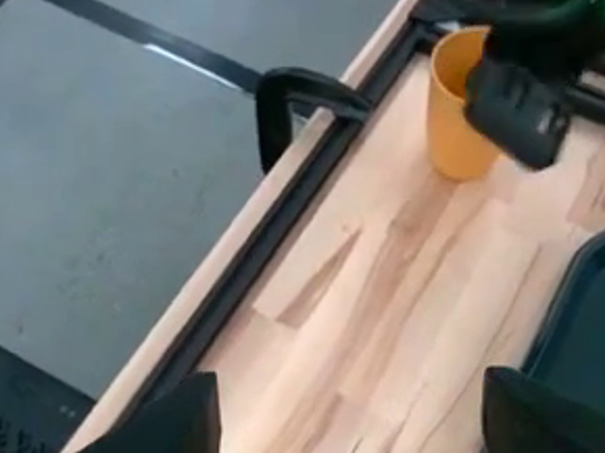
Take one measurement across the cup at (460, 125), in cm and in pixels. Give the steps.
Physical size ~ 11.4 cm
Edge pixels: (451, 33), (467, 181)
Size in pixels = sqrt((467 - 451)**2 + (181 - 33)**2) = 149 px
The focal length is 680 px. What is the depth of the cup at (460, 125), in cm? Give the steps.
Distance = focal length * physical size / size in pixels = 680 * 11.4 / 149 = 52.0 cm
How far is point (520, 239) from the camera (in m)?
0.53
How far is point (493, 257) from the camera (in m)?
0.52
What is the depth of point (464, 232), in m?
0.53
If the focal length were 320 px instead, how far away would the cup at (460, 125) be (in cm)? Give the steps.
Distance = focal length * physical size / size in pixels = 320 * 11.4 / 149 = 24.5 cm
